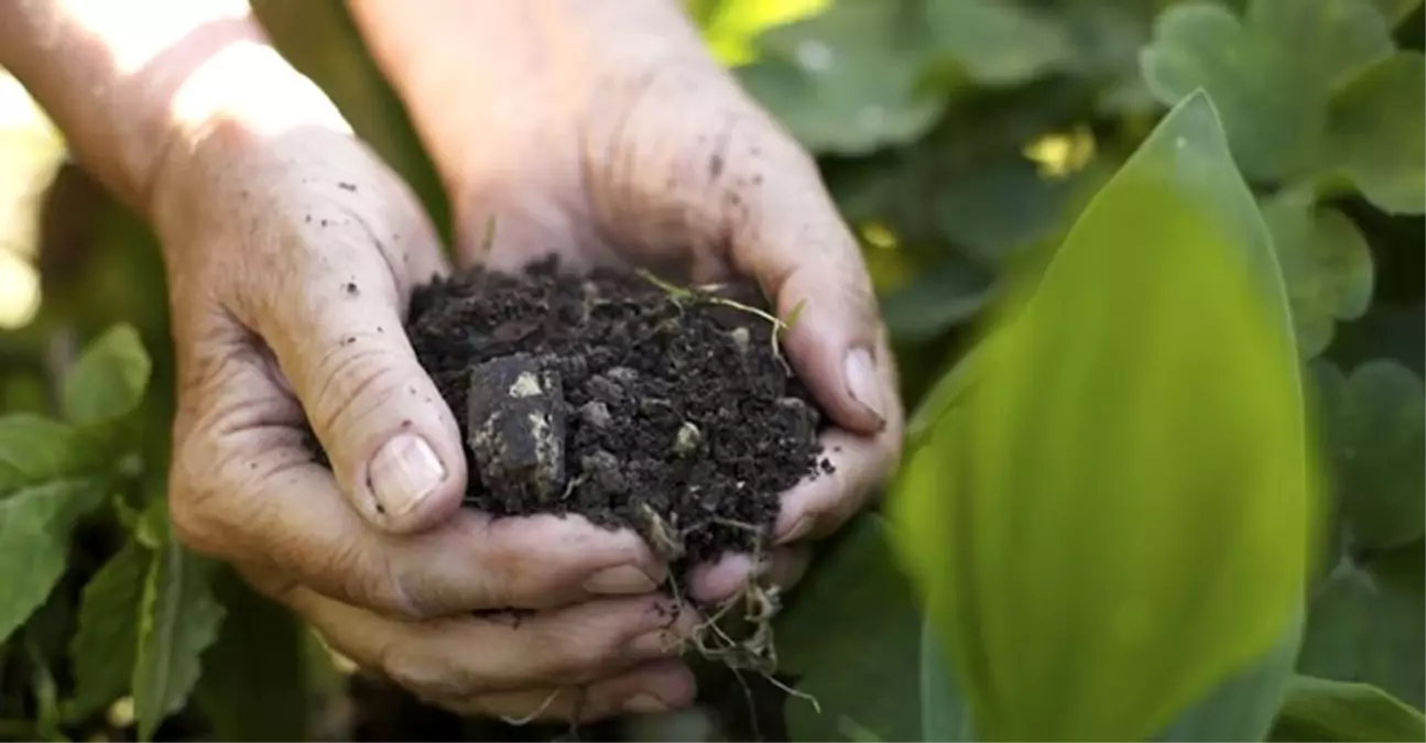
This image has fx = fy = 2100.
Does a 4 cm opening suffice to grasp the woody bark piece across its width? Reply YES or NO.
YES

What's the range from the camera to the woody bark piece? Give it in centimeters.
42.8 cm

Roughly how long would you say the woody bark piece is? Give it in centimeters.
2.8 cm

